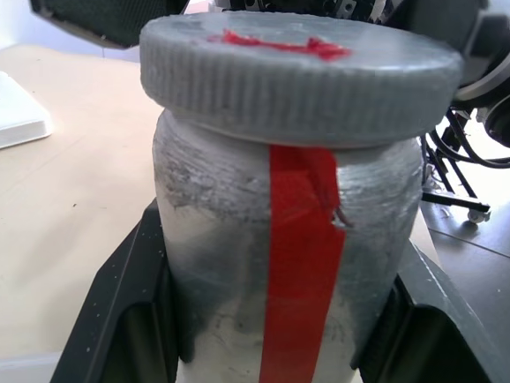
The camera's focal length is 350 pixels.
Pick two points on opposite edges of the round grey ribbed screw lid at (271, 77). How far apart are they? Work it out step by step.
True size: about 5.1 cm
Endpoints: (141, 68), (454, 91)
Size in pixels = sqrt((454 - 141)^2 + (91 - 68)^2) = 314 px
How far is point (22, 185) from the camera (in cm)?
29.9
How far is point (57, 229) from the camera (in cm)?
25.8
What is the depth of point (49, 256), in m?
0.236
